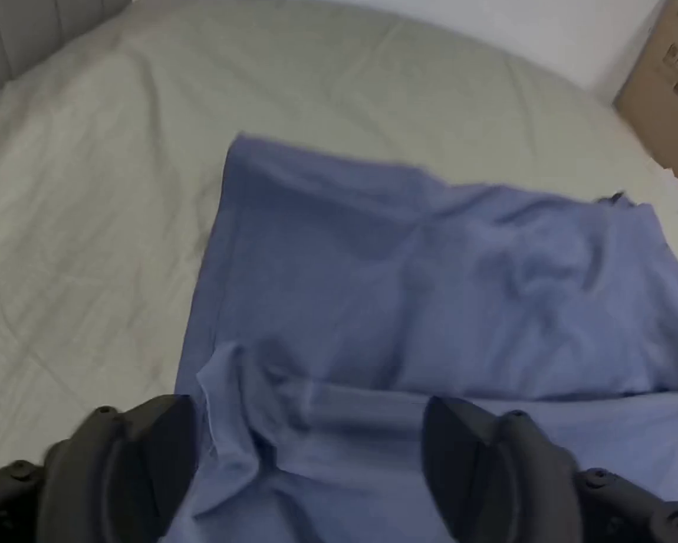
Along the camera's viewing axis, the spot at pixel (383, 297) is 0.22 meters out.
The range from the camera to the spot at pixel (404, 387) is 0.19 meters.
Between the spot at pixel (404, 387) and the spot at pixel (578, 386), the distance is 0.14 meters.
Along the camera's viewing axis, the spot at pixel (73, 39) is 0.43 meters out.
